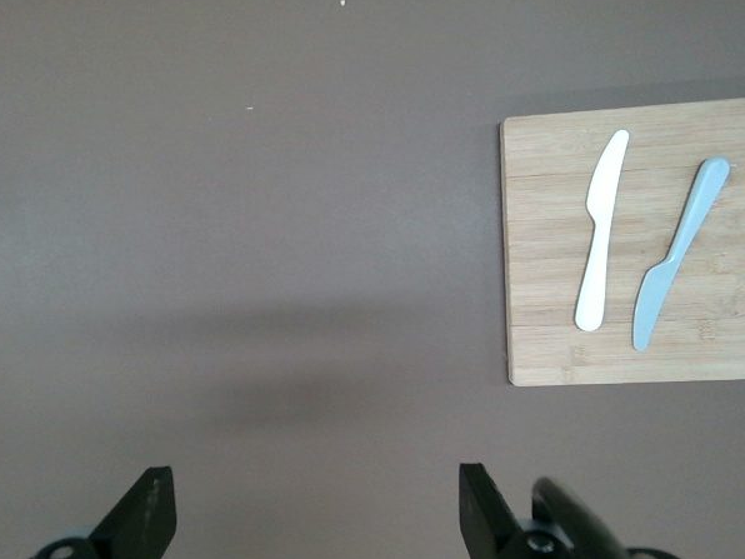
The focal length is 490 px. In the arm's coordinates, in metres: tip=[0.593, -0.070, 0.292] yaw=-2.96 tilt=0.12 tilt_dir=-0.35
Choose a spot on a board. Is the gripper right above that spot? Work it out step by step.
Board: at (549, 150)
Going straight down, the gripper lands at: (365, 341)
Error right in the picture ≈ 0.162 m
Error up in the picture ≈ 0.168 m
Picture right, in the arm's axes = (cos(yaw), sin(yaw)) = (cos(-2.96), sin(-2.96)) = (-0.984, -0.181)
Picture up, in the arm's axes = (-sin(yaw), cos(yaw)) = (0.181, -0.984)
Move = error right × picture right + error up × picture up = 0.162 × (-0.984, -0.181) + 0.168 × (0.181, -0.984) = (-0.129, -0.195) m
New position = tip + move = (0.593, -0.070) + (-0.129, -0.195) = (0.464, -0.265) m
Distance to move = √((-0.129)² + (-0.195)²) = 0.234 m
Lined up (within 0.02 m)? 0.234 ≥ 0.02, so no
